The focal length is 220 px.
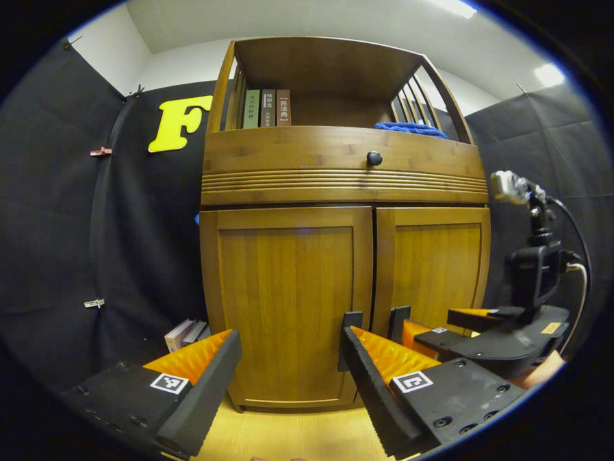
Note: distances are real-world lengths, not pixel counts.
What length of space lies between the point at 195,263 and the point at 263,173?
56.7 cm

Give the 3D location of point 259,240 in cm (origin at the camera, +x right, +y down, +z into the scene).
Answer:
(-7.3, 1.7, 33.1)

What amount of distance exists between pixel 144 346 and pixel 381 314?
999 mm

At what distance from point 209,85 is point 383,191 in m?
1.013

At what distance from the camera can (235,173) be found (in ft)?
1.086

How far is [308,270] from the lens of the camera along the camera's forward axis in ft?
1.109

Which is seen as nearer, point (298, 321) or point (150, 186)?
point (298, 321)

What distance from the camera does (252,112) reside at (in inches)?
21.57

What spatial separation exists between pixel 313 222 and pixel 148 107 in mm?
1049

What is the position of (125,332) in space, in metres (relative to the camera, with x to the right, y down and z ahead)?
(-0.779, 0.518, 0.606)

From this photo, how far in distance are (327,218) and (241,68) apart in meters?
0.638

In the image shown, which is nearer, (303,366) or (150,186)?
(303,366)

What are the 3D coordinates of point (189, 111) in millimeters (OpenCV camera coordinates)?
(-502, -594, 727)

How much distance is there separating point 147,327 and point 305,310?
810 millimetres

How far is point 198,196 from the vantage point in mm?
722

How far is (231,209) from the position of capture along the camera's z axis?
327 mm

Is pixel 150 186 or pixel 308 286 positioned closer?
pixel 308 286

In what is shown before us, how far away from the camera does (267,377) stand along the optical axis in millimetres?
339

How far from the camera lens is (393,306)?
340mm

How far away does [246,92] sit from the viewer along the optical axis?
55.4 cm

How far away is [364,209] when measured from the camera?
1.116 ft

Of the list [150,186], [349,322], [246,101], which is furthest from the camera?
[150,186]

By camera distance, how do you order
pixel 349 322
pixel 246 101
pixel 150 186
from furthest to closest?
pixel 150 186 → pixel 246 101 → pixel 349 322
